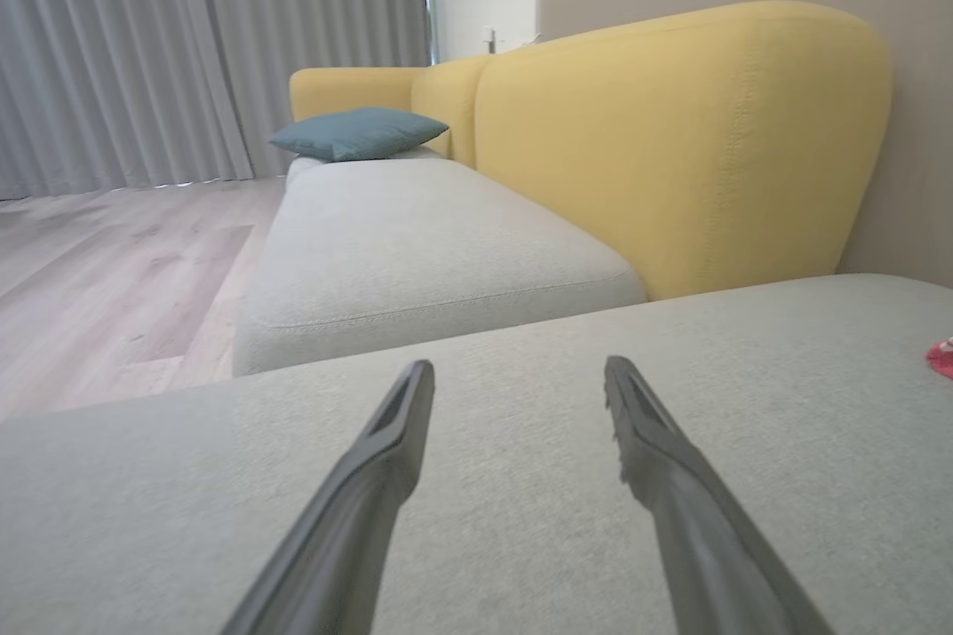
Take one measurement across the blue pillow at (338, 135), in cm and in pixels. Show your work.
Real size ≈ 65.2 cm
Endpoints: (271, 140), (448, 128)
Size in pixels = sqrt((448 - 271)^2 + (140 - 128)^2) = 177 px
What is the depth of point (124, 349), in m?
1.062
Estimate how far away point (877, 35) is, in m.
0.543
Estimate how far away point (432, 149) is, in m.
1.746
